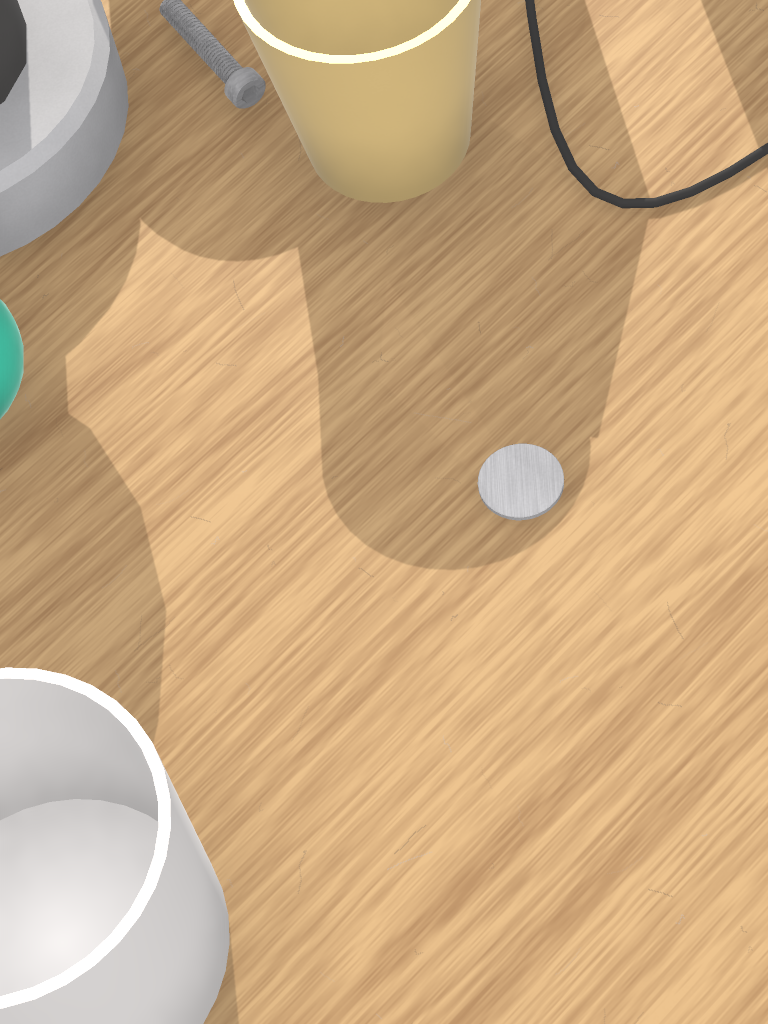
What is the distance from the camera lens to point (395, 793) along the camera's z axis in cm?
63.7

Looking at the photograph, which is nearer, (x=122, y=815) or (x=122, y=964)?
(x=122, y=964)

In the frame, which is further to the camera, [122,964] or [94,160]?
[94,160]

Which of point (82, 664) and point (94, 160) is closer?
point (82, 664)

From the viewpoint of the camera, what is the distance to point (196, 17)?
2.551 feet

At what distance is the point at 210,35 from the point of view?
77.1 centimetres

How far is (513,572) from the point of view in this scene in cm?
66.7

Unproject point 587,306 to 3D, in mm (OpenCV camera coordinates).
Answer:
(61, -61, 710)

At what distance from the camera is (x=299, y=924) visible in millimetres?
621

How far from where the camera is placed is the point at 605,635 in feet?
2.143

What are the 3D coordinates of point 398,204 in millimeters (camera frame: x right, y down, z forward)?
(4, -95, 738)

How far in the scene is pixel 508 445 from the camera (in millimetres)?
688

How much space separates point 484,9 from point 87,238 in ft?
0.492

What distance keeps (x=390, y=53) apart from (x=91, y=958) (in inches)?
10.65

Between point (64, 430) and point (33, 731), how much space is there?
131 millimetres

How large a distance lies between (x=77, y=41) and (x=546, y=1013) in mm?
336

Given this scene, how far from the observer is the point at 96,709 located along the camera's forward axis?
580 mm

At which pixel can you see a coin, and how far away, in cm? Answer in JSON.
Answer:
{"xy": [521, 481], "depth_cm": 67.9}
